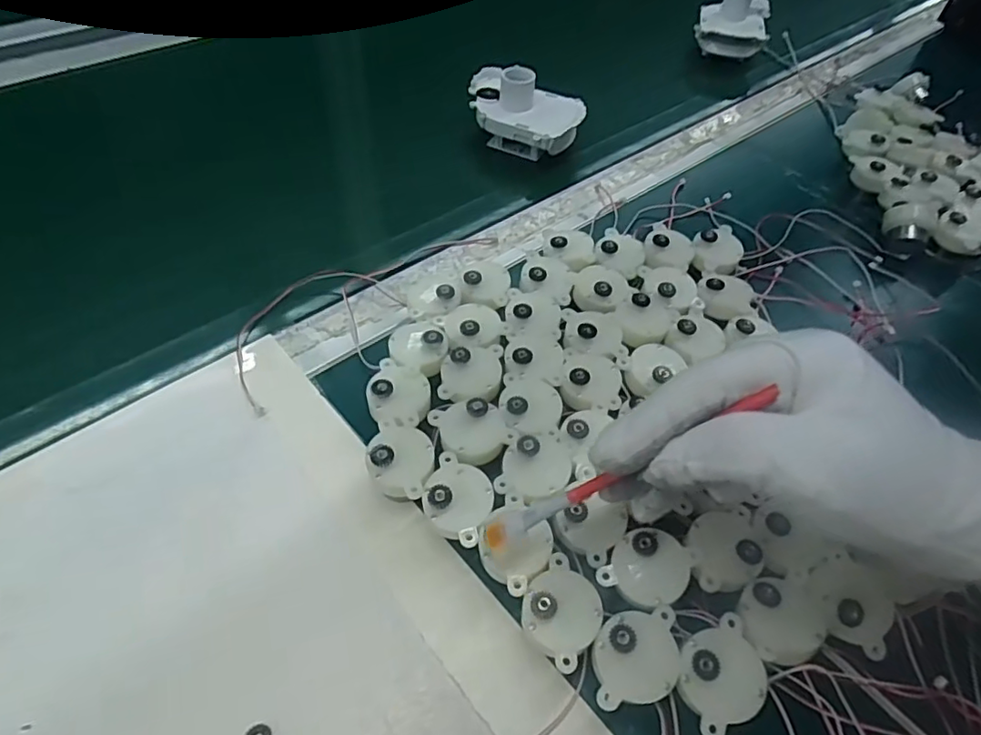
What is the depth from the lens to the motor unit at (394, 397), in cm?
30.8
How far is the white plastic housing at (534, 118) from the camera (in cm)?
48.3
